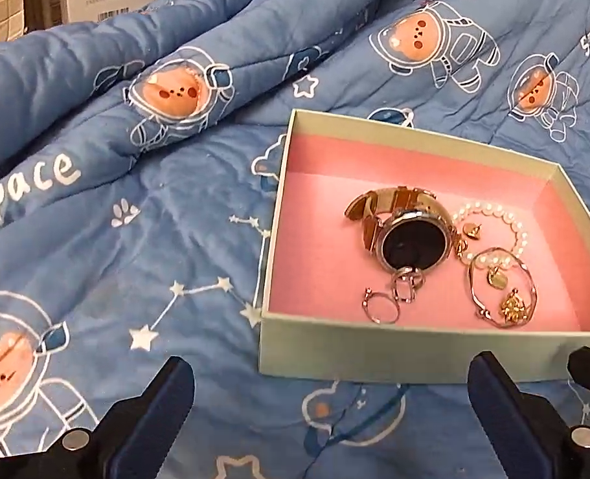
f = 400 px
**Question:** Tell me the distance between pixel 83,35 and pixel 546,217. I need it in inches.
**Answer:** ~13.7 in

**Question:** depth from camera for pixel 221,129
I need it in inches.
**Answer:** About 11.2 in.

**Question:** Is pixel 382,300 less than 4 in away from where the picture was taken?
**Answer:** no

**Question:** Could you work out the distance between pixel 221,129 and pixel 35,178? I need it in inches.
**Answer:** Around 5.6 in, point to point.

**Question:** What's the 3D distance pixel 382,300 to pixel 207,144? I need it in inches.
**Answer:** Straight line: 6.3 in.

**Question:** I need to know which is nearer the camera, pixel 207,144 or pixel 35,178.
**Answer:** Pixel 35,178, by the look of it.

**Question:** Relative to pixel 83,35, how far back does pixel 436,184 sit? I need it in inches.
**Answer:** I'd say 2.4 in.

